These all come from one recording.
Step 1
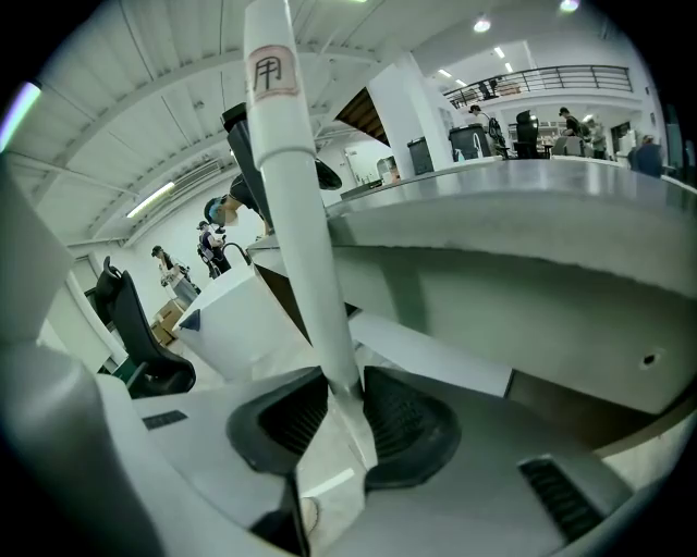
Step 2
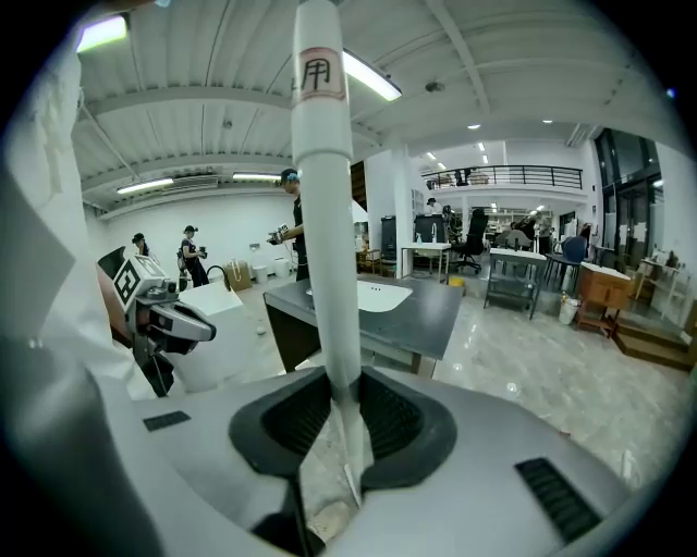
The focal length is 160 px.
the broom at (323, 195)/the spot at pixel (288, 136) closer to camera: The broom at (323, 195).
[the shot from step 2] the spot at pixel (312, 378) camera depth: 88 mm.
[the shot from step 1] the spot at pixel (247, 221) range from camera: 3445 mm.
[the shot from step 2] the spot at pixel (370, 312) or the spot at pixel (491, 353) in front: The spot at pixel (370, 312).
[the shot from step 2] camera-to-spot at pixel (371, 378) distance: 85 mm.
